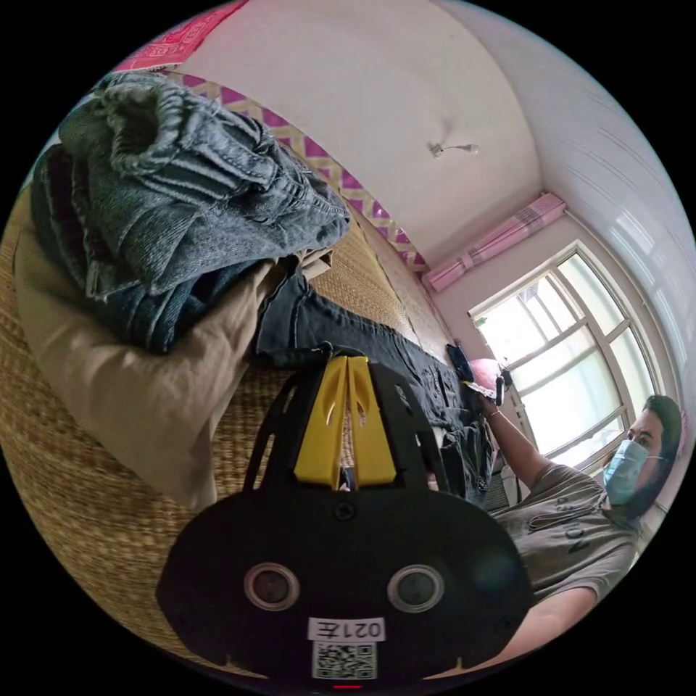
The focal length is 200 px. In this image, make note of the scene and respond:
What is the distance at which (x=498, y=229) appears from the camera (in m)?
1.693

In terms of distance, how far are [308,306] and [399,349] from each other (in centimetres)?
23.9

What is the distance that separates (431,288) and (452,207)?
0.966 m

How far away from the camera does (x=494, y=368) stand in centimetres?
133.0

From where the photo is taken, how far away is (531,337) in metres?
1.605

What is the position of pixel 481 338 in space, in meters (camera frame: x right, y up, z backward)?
(1.336, 0.148, -1.835)

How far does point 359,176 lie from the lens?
51.92 inches

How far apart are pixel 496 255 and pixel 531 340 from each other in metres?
1.027

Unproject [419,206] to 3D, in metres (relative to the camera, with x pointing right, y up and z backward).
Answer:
(0.670, 1.426, -1.629)

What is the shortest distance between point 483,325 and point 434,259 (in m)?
0.972

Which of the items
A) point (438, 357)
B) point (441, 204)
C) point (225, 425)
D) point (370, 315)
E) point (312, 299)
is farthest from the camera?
point (441, 204)

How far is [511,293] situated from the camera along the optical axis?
1749 mm

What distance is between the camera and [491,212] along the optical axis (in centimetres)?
166.7

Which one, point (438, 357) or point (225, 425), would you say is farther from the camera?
point (438, 357)

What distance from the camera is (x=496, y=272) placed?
1819mm

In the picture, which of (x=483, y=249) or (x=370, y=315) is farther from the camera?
(x=483, y=249)

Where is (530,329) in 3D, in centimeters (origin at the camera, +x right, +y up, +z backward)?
(186.2, 24.8, -162.3)

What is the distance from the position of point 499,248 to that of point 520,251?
0.256 m

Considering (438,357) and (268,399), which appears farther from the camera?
(438,357)

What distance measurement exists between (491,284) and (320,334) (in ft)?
7.731

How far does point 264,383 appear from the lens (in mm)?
166

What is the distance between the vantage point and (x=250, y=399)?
0.149m

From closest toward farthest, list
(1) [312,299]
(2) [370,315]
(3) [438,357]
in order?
(1) [312,299]
(2) [370,315]
(3) [438,357]
